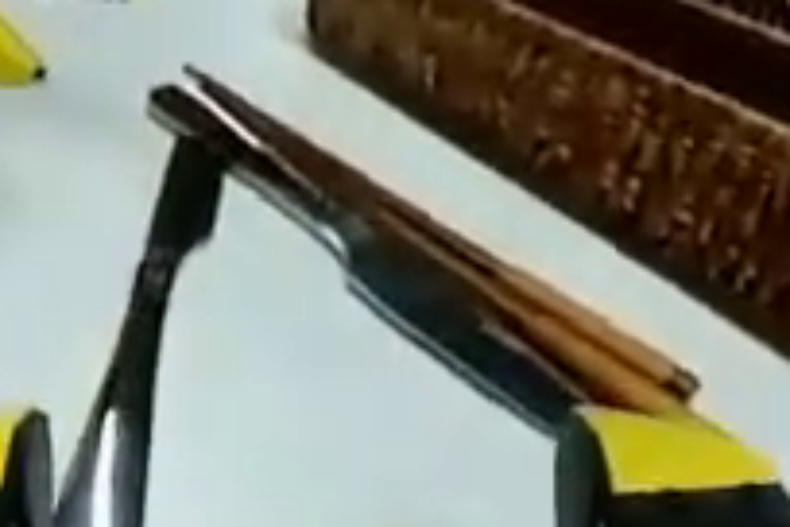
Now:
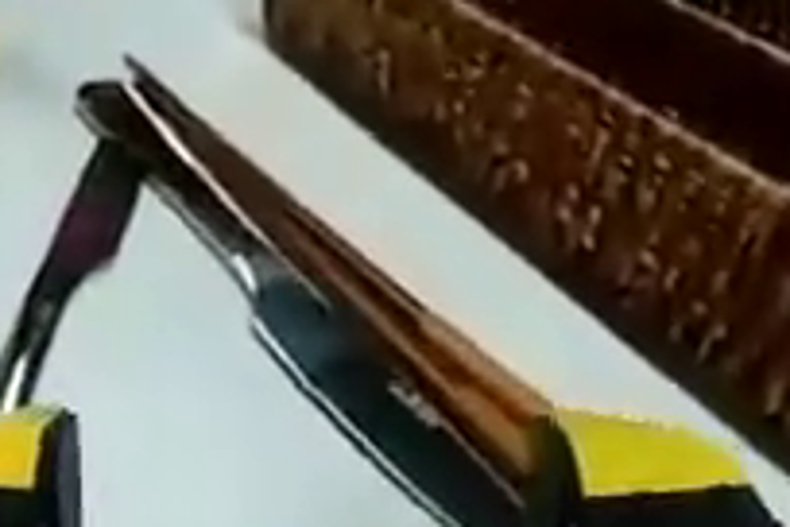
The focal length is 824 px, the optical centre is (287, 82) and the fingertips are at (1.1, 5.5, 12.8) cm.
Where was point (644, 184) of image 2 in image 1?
[677, 149]
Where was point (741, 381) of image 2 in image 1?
[774, 307]
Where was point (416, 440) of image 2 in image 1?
[509, 363]
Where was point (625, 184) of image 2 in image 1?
[660, 151]
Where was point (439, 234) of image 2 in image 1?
[499, 204]
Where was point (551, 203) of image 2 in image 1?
[594, 176]
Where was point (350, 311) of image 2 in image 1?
[434, 265]
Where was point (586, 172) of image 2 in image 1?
[624, 144]
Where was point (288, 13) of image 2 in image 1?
[333, 22]
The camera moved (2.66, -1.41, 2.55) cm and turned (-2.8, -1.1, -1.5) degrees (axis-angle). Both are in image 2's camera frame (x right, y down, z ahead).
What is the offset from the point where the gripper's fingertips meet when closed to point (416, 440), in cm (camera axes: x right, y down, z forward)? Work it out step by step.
In image 1: (509, 363)
Lens distortion: large, but it has little effect on this depth
Corrected for the turn = (509, 363) rotated by (2.8, 1.1, 1.5) degrees = (516, 326)
Shift in y = 326 - 440 = -114 px
Pixels from centre = 326 - 82 = 244 px
Depth = (focal length * move down - pixels from centre * move ahead) / shift = (824 * (-1.41) - 244 * 2.55) / (-114) = (-1161.84 - 622.2) / (-114) = -1784.04 / (-114) = 15.6 cm
Right of the camera ≈ 2.6 cm
Down from the camera ≈ 7.3 cm
Offset = (right, down, depth) - fingertips = (2.6, 7.3, 15.6) - (1.1, 5.5, 12.8) = (1.5, 1.8, 2.8) cm
Between the fingers? no
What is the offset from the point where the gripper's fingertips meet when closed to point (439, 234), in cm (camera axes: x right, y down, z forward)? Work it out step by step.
In image 1: (499, 204)
Lens distortion: small
Corrected for the turn = (499, 204) rotated by (2.8, 1.1, 1.5) degrees = (512, 169)
Shift in x = 512 - 439 = 73 px
Pixels from centre = 512 - 287 = 225 px
Depth = (focal length * move right - pixels from centre * move ahead) / shift = (824 * 2.66 - 225 * 2.55) / 73 = (2191.84 - 573.75) / 73 = 1618.09 / 73 = 22.2 cm
Right of the camera = (x - centre x) * depth / focal length = (439 - 287) * 22.2 / 824 = 4.1 cm
Down from the camera = (y - centre y) * depth / focal length = (234 - 82) * 22.2 / 824 = 4.1 cm
Offset = (right, down, depth) - fingertips = (4.1, 4.1, 22.2) - (1.1, 5.5, 12.8) = (3.0, -1.4, 9.4) cm
Between the fingers? no
